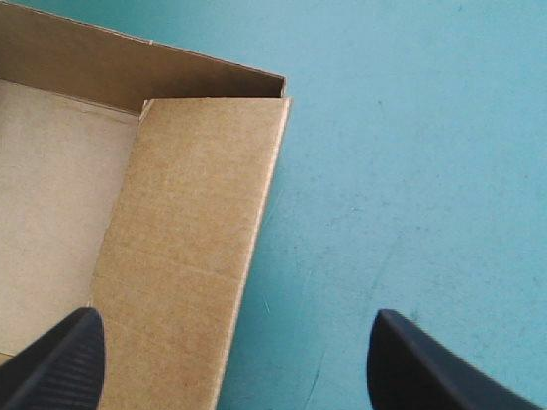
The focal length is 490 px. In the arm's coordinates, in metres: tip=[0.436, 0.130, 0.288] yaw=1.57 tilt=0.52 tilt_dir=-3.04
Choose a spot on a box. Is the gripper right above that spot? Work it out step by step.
Box: at (102, 163)
Spot straight below the gripper: (247, 310)
Offset right in the image ≈ -0.101 m
Offset up in the image ≈ 0.096 m
Image right, in the arm's axes = (cos(yaw), sin(yaw)) = (cos(1.57), sin(1.57)) = (0.001, 1.000)
Image up, in the arm's axes = (-sin(yaw), cos(yaw)) = (-1.000, 0.001)
Move = offset right × image right + offset up × image up = -0.101 × (0.001, 1.000) + 0.096 × (-1.000, 0.001) = (-0.096, -0.101) m
Target = tip + move = (0.436, 0.130) + (-0.096, -0.101) = (0.340, 0.029) m
Length of the move = √((-0.096)² + (-0.101)²) = 0.139 m
Lined up (within 0.02 m)? 0.139 ≥ 0.02, so no
